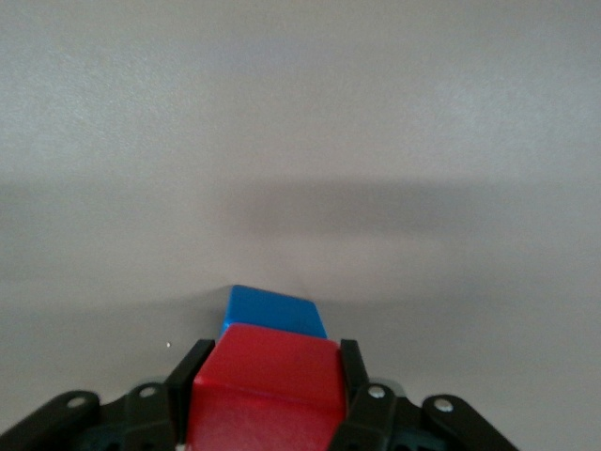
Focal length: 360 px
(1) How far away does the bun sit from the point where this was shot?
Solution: no bun in this image
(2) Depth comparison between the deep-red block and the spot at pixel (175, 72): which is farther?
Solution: the spot at pixel (175, 72)
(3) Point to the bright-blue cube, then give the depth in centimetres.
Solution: (277, 311), 19.0 centimeters
